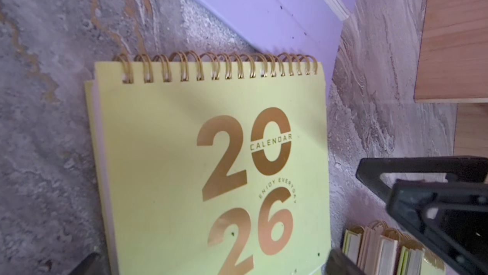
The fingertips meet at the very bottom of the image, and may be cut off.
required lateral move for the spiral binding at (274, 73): right
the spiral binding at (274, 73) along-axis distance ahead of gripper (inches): 3
